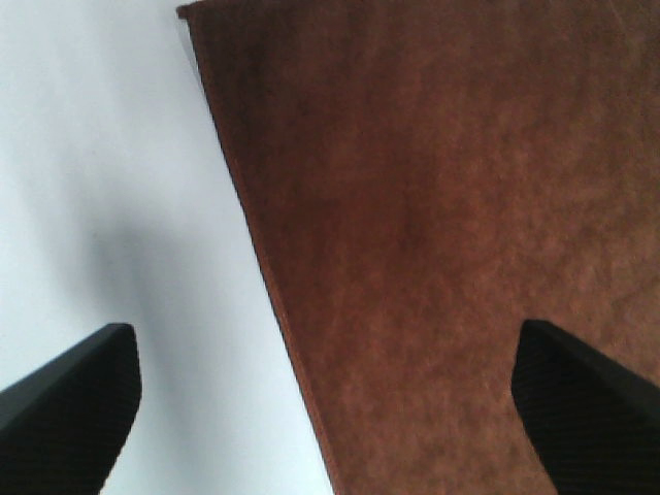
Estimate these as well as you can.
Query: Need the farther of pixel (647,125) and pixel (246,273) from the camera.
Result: Looking at pixel (647,125) and pixel (246,273), the one further back is pixel (647,125).
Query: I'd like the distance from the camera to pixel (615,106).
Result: The image puts pixel (615,106) at a depth of 25.7 cm.
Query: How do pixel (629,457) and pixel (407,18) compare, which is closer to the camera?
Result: Between pixel (407,18) and pixel (629,457), the nearer to the camera turns out to be pixel (629,457).
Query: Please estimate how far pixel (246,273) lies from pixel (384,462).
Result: The 3D distance between pixel (246,273) and pixel (384,462) comes to 10.9 cm.
